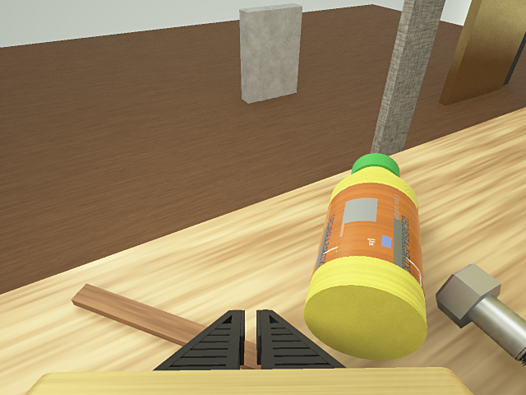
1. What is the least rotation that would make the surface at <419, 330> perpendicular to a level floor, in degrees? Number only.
0
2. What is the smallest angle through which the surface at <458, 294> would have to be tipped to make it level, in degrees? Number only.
60
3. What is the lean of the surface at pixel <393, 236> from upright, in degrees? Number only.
74
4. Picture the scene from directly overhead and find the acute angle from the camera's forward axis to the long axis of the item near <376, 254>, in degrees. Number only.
16
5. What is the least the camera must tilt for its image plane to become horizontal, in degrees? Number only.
52
